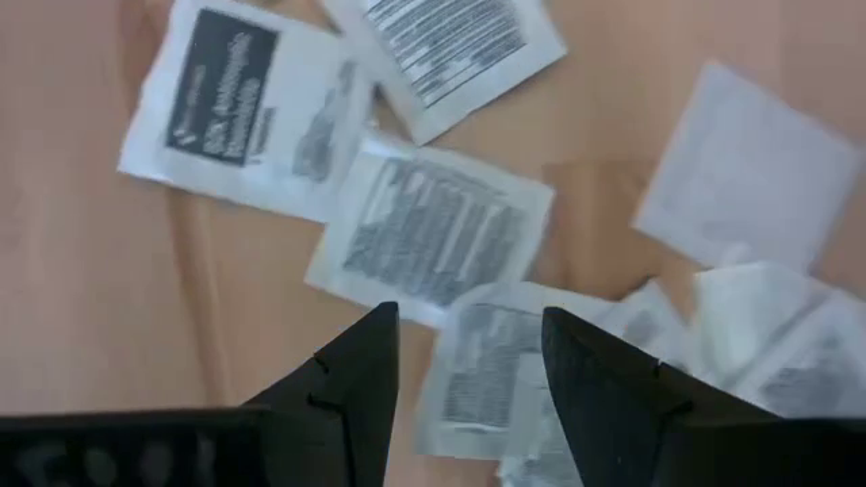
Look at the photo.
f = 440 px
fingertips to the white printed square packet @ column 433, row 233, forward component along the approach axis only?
around 2.1 cm
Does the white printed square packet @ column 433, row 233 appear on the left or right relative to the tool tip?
left
